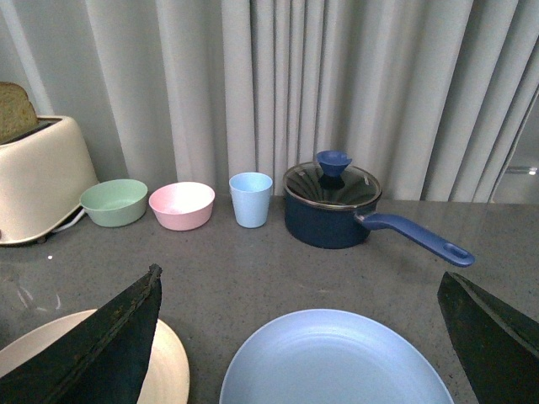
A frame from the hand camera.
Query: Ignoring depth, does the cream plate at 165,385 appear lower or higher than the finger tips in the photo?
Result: lower
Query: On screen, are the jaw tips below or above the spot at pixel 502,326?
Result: above
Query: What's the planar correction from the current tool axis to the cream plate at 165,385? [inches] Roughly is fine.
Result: 4 inches to the left; 10 inches down
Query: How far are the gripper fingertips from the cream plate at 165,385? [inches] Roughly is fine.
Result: about 12 inches
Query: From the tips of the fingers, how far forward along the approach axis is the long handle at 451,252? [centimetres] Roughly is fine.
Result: about 25 centimetres
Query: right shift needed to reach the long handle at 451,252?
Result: yes
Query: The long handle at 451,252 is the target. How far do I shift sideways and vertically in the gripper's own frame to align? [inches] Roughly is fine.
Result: 8 inches to the right; 7 inches down
